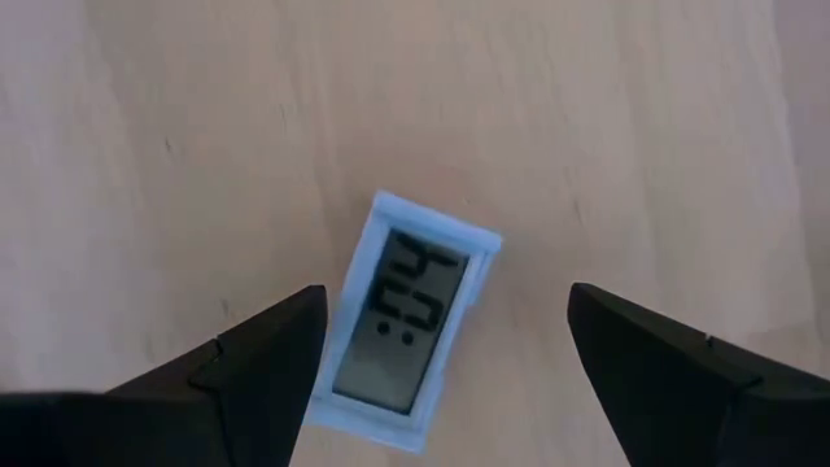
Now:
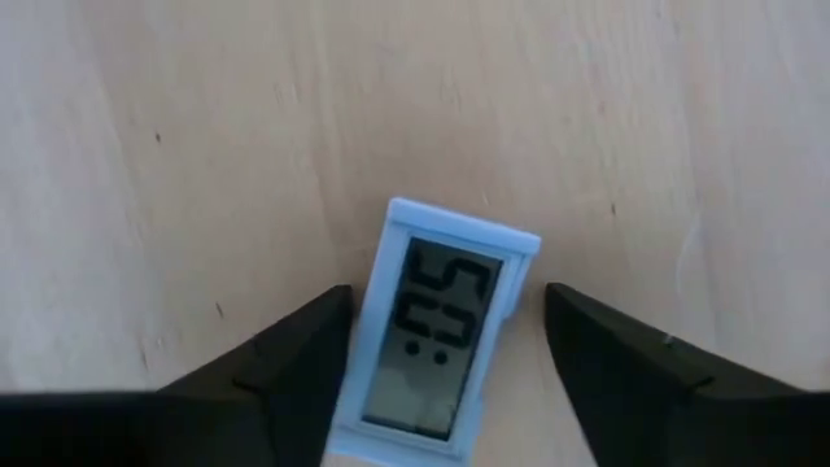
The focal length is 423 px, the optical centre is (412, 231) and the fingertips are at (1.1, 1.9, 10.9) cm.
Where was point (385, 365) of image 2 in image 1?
[358, 342]
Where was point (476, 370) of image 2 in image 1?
[439, 352]
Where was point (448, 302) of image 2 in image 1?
[419, 289]
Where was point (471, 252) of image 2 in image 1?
[442, 246]
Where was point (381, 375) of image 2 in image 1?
[354, 351]
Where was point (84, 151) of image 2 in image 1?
[96, 161]
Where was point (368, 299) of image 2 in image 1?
[348, 280]
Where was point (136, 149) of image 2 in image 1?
[148, 159]
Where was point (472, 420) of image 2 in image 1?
[433, 396]
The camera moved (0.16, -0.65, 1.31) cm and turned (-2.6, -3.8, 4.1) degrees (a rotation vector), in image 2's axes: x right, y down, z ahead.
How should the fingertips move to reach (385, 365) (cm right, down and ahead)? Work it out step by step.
Match in image 1: (358, 342)
Lens distortion: small
With the camera's turn undone = (358, 342) rotated by (2.6, 3.8, -4.1) degrees = (394, 324)
Parallax in y = 324 - 365 = -41 px
Pixels from centre = 324 - 231 = 93 px
Depth = (focal length * move down - pixels from centre * move ahead) / parallax = (423 * (-0.65) - 93 * 1.31) / (-41) = (-274.95 - 121.83) / (-41) = -396.78 / (-41) = 9.7 cm
Right of the camera = (x - centre x) * depth / focal length = (385 - 412) * 9.7 / 423 = -0.6 cm
Down from the camera = (y - centre y) * depth / focal length = (365 - 231) * 9.7 / 423 = 3.1 cm
Offset = (right, down, depth) - fingertips = (-0.6, 3.1, 9.7) - (1.1, 1.9, 10.9) = (-1.7, 1.2, -1.2) cm
Is that point where the fingertips would close? yes
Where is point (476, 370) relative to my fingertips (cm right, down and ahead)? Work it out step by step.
Match in image 1: (439, 352)
Lens distortion: small
With the camera's turn undone = (439, 352) rotated by (2.6, 3.8, -4.1) degrees = (475, 329)
Parallax in y = 329 - 370 = -41 px
Pixels from centre = 329 - 231 = 98 px
Depth = (focal length * move down - pixels from centre * move ahead) / parallax = (423 * (-0.65) - 98 * 1.31) / (-41) = (-274.95 - 128.38) / (-41) = -403.33 / (-41) = 9.8 cm
Right of the camera = (x - centre x) * depth / focal length = (476 - 412) * 9.8 / 423 = 1.5 cm
Down from the camera = (y - centre y) * depth / focal length = (370 - 231) * 9.8 / 423 = 3.2 cm
Offset = (right, down, depth) - fingertips = (1.5, 3.2, 9.8) - (1.1, 1.9, 10.9) = (0.4, 1.3, -1.1) cm
Is that point where the fingertips would close? yes
